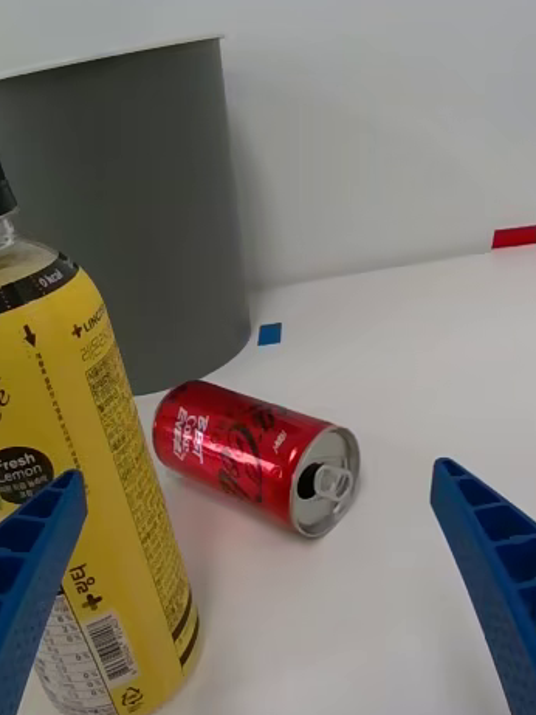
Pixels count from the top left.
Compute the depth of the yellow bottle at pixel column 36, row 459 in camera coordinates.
17.3 centimetres
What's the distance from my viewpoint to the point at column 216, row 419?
31.3 centimetres
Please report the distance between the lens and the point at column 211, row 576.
28.7 centimetres
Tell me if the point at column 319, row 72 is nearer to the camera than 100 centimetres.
yes
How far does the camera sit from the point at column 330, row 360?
44.7 centimetres
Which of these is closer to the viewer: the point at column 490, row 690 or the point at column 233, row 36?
the point at column 490, row 690
